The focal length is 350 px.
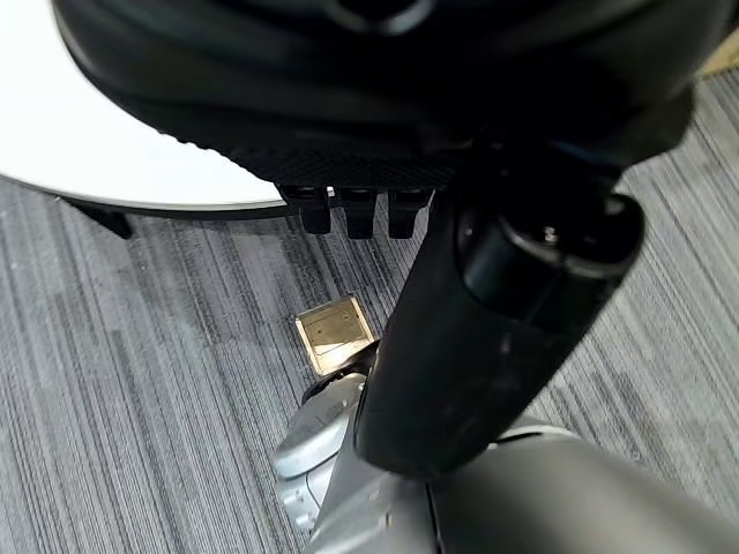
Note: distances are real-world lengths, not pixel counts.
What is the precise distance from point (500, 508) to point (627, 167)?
0.229 ft

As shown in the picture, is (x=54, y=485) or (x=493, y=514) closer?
(x=493, y=514)

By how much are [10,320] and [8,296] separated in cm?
4.7

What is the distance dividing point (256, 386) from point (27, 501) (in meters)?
0.412

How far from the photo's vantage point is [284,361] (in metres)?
0.638

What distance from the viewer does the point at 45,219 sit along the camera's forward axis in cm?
66.7

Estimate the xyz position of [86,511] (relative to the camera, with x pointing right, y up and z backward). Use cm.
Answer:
(-49.8, -36.1, -56.9)

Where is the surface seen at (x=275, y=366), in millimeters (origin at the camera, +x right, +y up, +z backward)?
(-205, -135, -635)

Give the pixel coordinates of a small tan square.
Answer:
[336,334]

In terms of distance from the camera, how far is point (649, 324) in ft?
2.314

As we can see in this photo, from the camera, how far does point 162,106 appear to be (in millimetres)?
54

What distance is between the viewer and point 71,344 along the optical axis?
0.623 m

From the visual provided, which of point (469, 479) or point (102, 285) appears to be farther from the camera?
point (102, 285)

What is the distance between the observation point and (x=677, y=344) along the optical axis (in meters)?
0.700

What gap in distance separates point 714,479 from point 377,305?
704 mm

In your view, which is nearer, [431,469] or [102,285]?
[431,469]

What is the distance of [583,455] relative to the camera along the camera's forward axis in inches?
3.53

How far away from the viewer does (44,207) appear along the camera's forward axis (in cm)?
67.2
